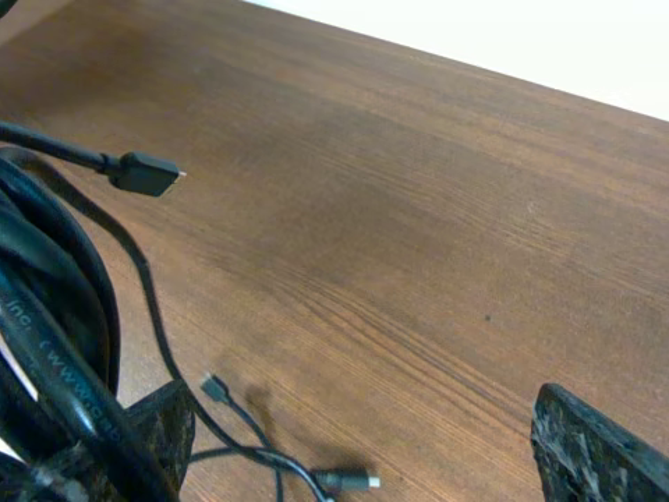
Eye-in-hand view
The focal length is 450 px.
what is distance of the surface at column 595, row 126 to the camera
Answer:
51.8 centimeters.
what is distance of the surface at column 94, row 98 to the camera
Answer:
69.0 centimeters.
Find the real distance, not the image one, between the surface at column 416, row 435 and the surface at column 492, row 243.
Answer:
20.4 centimeters.
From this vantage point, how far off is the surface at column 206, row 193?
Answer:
54.9 centimeters.
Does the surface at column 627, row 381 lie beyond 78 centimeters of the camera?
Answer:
No.
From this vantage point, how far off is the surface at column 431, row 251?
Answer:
45.8 centimeters.
